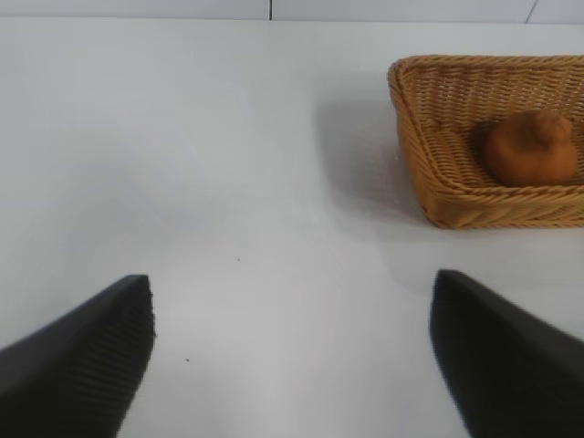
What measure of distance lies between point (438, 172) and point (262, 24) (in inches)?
15.80

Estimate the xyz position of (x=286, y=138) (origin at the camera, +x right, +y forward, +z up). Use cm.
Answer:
(-1.1, 53.7, 7.8)

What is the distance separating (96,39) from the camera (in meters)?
0.628

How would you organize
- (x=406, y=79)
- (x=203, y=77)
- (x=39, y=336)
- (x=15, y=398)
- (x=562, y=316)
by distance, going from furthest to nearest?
(x=203, y=77)
(x=406, y=79)
(x=562, y=316)
(x=39, y=336)
(x=15, y=398)

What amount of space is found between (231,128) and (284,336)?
25.5cm

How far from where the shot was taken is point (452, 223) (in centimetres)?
44.5

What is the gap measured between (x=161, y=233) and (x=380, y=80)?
1.138 ft

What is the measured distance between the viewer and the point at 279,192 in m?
0.485

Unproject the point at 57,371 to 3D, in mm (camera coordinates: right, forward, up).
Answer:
(-39, 77, -27)

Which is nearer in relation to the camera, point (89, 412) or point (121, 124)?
point (89, 412)

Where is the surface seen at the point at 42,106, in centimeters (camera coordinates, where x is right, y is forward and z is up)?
(-28.9, 54.2, 11.4)

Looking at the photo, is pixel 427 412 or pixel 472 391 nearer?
pixel 472 391

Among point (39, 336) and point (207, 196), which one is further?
point (207, 196)

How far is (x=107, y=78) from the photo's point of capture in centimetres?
58.1

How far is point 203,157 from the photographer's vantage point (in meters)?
0.509

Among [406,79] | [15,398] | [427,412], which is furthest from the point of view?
[406,79]

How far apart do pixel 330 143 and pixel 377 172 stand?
0.209 feet

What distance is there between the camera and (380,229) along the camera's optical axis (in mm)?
465

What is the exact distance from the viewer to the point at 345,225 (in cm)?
46.5

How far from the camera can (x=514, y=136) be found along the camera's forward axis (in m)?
0.493

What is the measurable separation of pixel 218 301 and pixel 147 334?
0.958ft

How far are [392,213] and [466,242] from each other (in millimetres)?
76

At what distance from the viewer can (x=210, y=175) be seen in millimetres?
493
